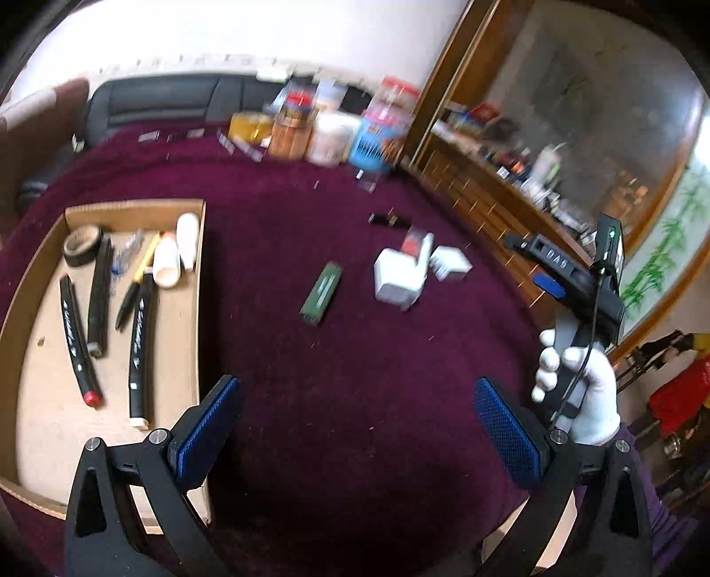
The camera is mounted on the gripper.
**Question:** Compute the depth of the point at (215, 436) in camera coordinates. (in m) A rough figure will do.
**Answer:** Approx. 0.08m

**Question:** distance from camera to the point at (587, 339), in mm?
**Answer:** Approx. 194mm

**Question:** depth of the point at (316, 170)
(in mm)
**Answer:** Approx. 490mm

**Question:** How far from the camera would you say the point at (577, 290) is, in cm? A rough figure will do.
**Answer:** Approx. 19cm

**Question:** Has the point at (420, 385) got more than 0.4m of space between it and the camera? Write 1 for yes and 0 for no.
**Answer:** 0

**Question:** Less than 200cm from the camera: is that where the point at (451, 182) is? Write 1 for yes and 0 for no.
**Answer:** 1

